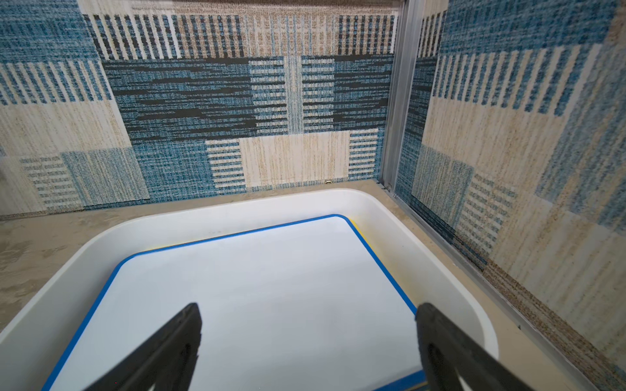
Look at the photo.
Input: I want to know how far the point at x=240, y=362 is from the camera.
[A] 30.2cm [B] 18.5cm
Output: B
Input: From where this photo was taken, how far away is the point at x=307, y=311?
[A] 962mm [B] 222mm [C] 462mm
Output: B
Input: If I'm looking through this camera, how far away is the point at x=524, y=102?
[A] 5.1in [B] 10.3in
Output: B
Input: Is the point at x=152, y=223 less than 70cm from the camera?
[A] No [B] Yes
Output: B
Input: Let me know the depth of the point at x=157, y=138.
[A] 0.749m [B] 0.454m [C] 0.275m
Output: B
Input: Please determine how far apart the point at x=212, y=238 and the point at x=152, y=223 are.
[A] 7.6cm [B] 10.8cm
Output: A
